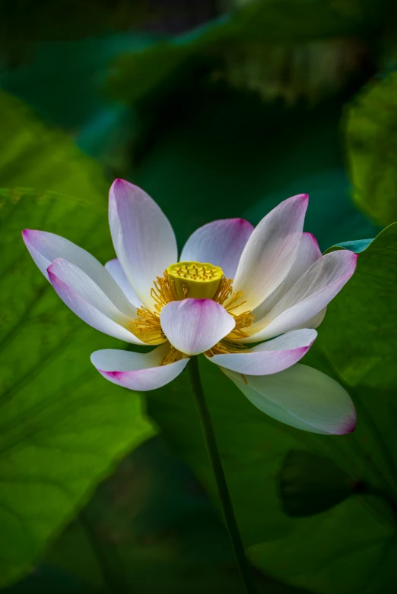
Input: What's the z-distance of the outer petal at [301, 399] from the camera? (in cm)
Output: 49.2 cm
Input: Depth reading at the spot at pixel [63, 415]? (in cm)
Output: 62.3 cm
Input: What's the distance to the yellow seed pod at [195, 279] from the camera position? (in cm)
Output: 53.4 cm
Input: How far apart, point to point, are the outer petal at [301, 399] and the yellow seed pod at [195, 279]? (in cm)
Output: 9.4 cm
